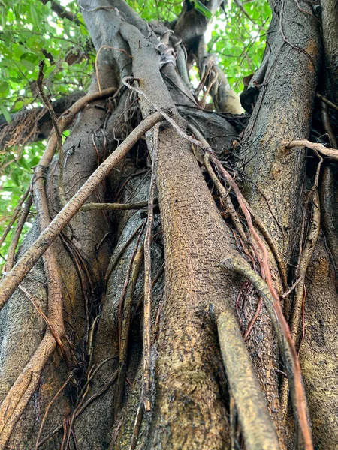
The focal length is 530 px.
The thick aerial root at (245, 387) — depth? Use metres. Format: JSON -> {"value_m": 1.39}
